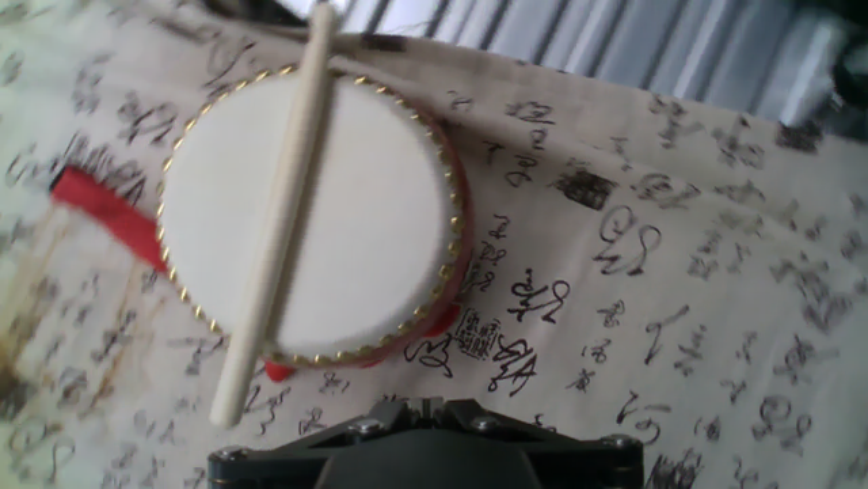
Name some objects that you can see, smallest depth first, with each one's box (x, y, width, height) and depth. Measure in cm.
1. wooden drumstick: [210, 1, 126, 427], 31.4 cm
2. red and white drum: [159, 68, 314, 299], 32.1 cm

